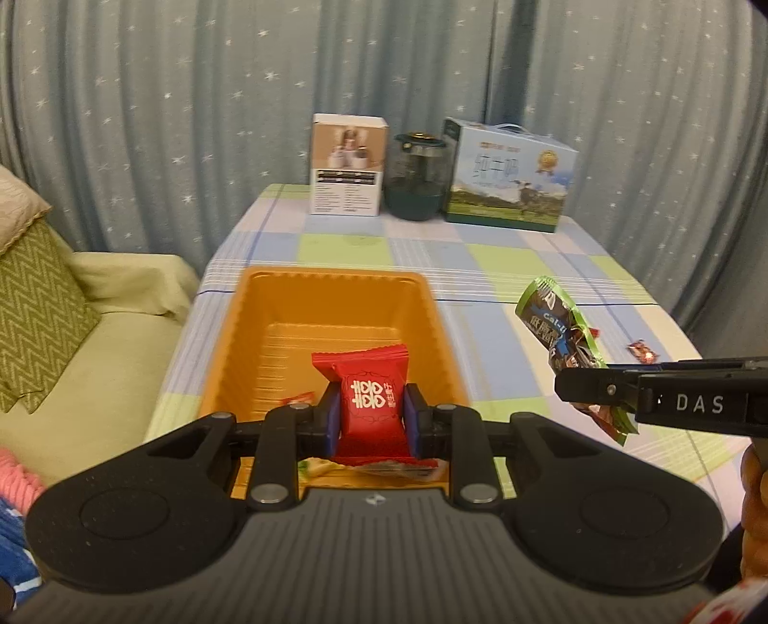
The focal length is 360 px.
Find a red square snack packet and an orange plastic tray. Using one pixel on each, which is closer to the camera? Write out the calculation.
Red square snack packet: at (372, 376), depth ≈ 14.8 cm
Orange plastic tray: at (283, 315), depth ≈ 41.5 cm
Compare the depths: 14.8 < 41.5
Answer: red square snack packet
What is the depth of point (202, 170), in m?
0.818
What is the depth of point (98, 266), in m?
0.784
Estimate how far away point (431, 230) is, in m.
0.670
